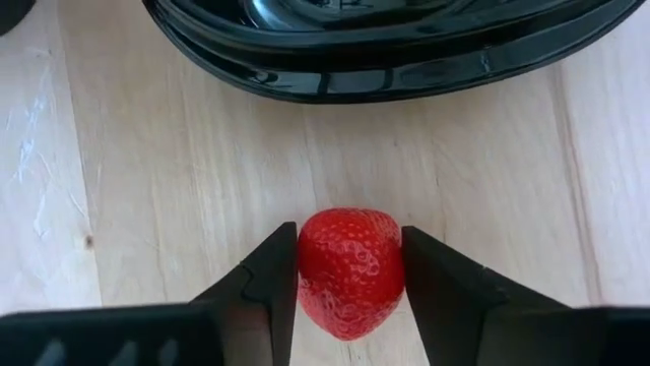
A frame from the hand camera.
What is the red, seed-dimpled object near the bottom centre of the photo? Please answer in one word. Strawberry
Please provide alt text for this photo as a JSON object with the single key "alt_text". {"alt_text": "A black gripper holds a red strawberry above a pale wooden surface, with a glossy black object at the top."}
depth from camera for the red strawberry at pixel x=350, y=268 88 mm.
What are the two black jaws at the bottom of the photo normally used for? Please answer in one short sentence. They are used for gripping and holding objects.
